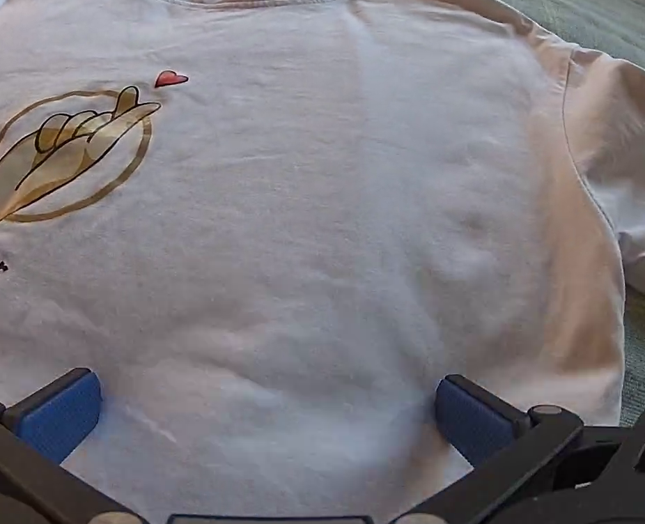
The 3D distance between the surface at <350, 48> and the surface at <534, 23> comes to 13.1 centimetres.
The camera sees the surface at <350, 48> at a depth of 24.2 centimetres.
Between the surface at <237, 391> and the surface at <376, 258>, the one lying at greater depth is the surface at <376, 258>.
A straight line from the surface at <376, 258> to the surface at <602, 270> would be 7.9 centimetres long.
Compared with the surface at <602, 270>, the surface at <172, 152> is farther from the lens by 3.3 centimetres.
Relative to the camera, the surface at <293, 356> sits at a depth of 14.9 centimetres.
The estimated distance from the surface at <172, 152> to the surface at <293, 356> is 9.6 centimetres.
